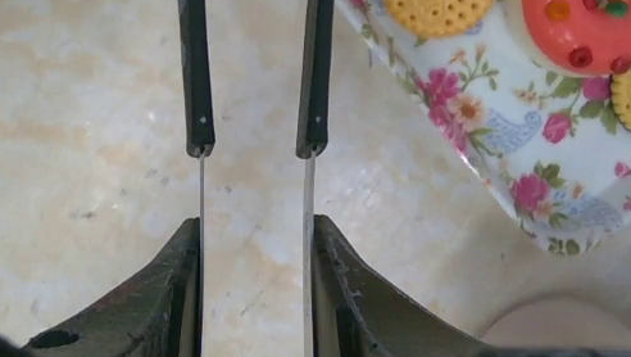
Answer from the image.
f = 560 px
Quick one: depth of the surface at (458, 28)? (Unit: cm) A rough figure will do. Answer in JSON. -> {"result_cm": 23}
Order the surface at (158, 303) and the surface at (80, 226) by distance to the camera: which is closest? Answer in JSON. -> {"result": "surface at (158, 303)"}
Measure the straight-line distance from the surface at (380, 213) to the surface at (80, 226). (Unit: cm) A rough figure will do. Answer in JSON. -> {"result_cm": 14}
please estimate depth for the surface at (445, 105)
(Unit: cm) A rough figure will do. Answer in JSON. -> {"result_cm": 25}
